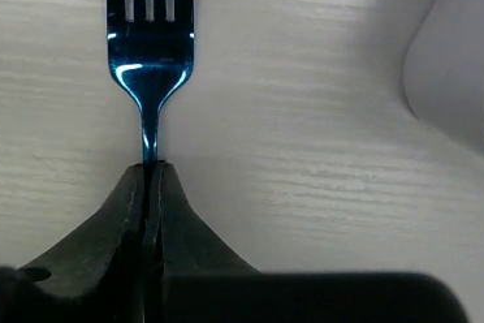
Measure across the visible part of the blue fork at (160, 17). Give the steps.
Actual size ~ 2.3 cm
Edges: (107, 18), (192, 17)
Apparent size = sqrt((192 - 107)**2 + (18 - 17)**2) = 85 px
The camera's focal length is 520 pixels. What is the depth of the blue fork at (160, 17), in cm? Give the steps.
Depth = focal length * actual size / apparent size = 520 * 2.3 / 85 = 14.1 cm
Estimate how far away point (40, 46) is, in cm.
14.5
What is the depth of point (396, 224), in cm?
15.8
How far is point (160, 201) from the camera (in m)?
0.11
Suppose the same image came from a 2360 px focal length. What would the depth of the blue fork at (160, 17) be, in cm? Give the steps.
Depth = focal length * actual size / apparent size = 2360 * 2.3 / 85 = 63.9 cm
